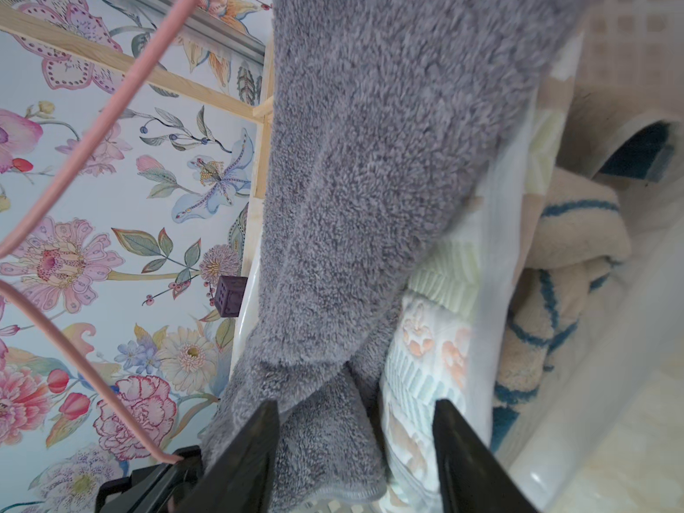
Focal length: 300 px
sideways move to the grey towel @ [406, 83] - right 1.5 centimeters
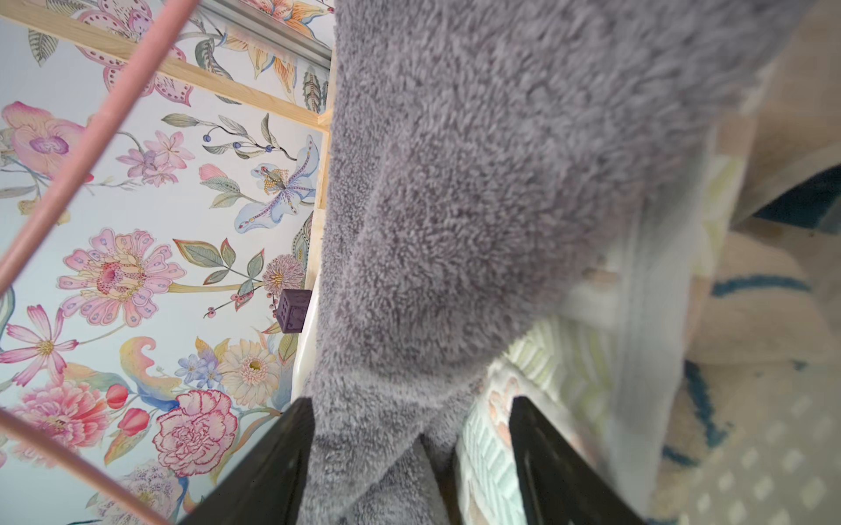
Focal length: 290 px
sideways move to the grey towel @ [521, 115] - right 2.2 centimeters
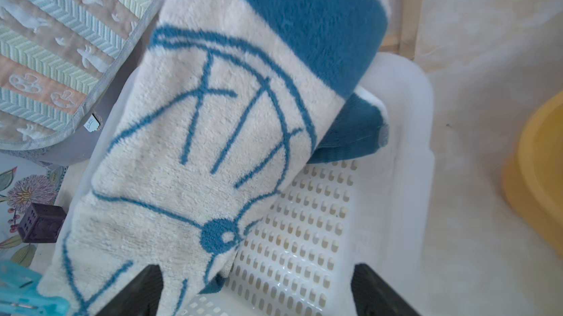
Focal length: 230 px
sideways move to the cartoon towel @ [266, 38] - right 0.5 centimeters
